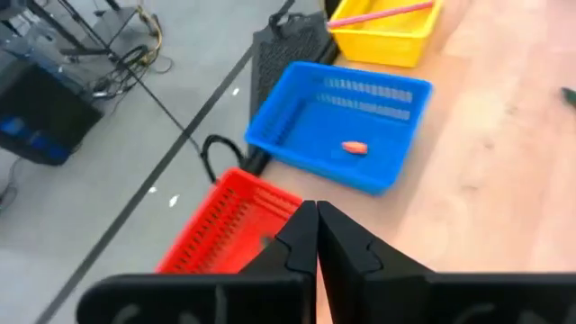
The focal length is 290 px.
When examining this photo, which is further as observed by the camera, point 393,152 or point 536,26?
point 536,26

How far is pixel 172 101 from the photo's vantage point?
187.7cm

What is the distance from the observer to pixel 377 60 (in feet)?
1.163

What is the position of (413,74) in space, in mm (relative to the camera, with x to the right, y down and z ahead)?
(144, -106, 340)

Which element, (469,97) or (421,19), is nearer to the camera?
(469,97)

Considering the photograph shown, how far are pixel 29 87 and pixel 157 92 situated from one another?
0.670 meters

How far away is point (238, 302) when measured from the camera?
35 mm

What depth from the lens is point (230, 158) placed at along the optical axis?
4.625ft

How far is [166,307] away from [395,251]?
0.051 m

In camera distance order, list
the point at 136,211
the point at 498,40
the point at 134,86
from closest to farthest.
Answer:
the point at 498,40, the point at 136,211, the point at 134,86

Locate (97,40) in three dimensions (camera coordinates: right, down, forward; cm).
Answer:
(-164.1, -106.6, 245.5)

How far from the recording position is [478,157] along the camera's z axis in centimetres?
26.9

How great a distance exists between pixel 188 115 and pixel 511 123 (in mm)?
1713

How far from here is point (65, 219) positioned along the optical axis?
1625mm

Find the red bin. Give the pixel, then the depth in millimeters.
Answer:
[236,228], 299 millimeters

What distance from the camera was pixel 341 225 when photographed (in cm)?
8.3

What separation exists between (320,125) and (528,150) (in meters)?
0.198

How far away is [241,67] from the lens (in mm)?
1825
